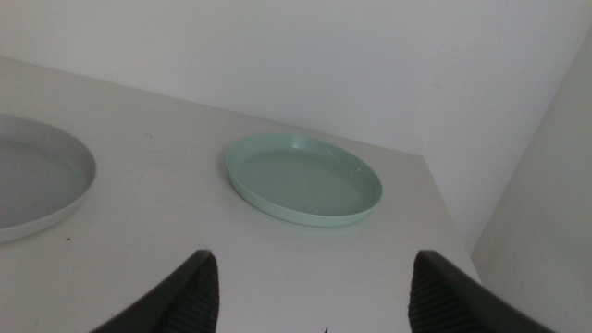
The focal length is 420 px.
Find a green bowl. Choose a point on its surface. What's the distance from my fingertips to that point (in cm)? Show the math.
Where the fingertips would meet: pixel (315, 281), depth ≈ 11.9 cm
Green bowl: pixel (304, 178), depth ≈ 51.2 cm
Forward = object depth − fingertip depth = 51.2 − 11.9 = 39.3 cm
Right of the fingertips ≈ 1.1 cm
Down from the fingertips ≈ -1.9 cm
Straight-line distance = √(forward² + right² + down²) = √(39.3² + 1.1² + (-1.9)²) = 39.4 cm
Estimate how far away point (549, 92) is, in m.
0.611
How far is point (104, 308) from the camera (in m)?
0.288
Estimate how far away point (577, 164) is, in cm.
54.6
